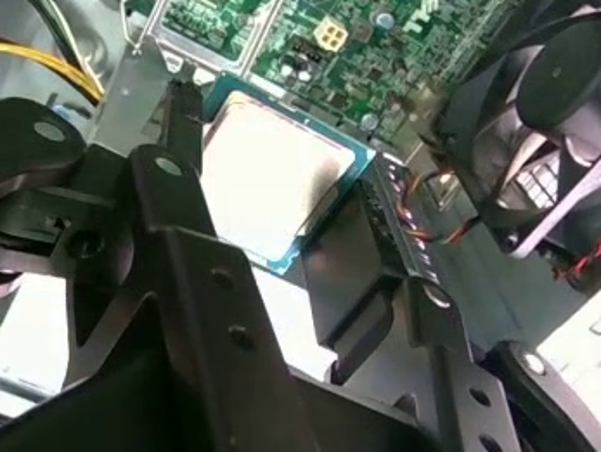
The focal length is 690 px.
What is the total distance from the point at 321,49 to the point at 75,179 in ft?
0.719

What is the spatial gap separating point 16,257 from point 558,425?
89mm

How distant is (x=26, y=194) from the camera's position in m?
0.100

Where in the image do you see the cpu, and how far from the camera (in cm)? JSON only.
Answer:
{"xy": [271, 161], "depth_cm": 15.5}

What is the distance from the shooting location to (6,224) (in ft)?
0.333

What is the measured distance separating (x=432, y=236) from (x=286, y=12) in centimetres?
11.5

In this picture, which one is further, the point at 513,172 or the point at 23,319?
the point at 513,172

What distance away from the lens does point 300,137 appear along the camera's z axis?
0.154 meters

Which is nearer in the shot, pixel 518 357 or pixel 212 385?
pixel 212 385

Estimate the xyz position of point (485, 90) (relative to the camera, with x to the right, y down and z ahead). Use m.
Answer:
(0.069, -0.051, 0.268)

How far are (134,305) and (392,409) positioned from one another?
0.039 metres

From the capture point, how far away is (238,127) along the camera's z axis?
0.150 metres

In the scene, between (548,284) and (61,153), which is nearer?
(61,153)

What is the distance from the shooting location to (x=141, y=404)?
7.4 centimetres

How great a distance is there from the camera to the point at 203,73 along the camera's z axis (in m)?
0.284

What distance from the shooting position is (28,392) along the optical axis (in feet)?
0.716

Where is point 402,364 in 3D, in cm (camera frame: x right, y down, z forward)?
(1.6, 2.2, 11.4)

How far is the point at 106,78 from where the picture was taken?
31.7 cm
